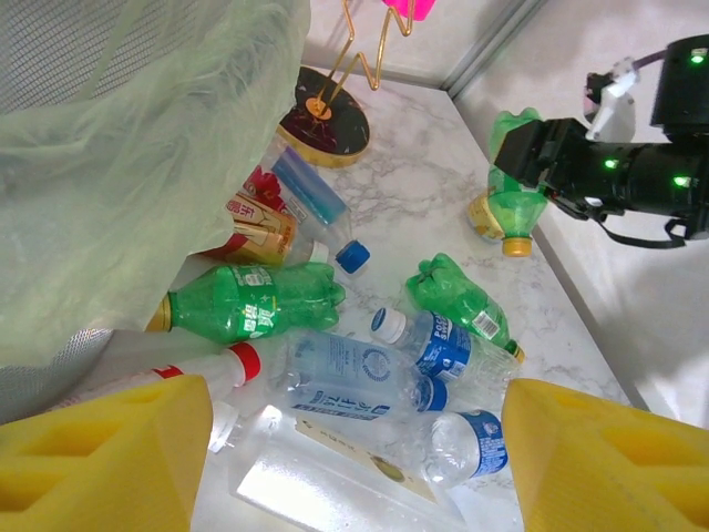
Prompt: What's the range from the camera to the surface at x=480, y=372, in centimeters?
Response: 41.4

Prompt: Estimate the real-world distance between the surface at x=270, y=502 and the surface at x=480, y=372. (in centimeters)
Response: 22.6

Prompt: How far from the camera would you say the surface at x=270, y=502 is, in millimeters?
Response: 279

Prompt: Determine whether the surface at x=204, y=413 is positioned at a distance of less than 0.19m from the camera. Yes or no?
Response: yes

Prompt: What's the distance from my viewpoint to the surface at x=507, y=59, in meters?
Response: 0.766

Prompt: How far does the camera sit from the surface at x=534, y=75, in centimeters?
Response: 73.3

